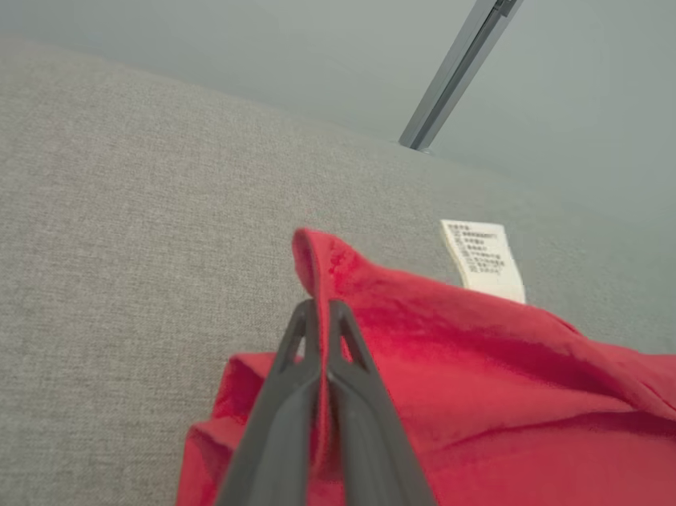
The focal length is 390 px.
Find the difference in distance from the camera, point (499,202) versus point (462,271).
Roughly 10.8 centimetres farther from the camera.
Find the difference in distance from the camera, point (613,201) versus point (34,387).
Roughly 75.7 centimetres farther from the camera.
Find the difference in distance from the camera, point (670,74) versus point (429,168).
Roughly 32.7 centimetres farther from the camera.
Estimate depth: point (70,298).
Around 14.9 centimetres.
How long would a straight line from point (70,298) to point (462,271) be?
Best guess: 21.5 centimetres.
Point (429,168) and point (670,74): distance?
That's roughly 64.1 centimetres.
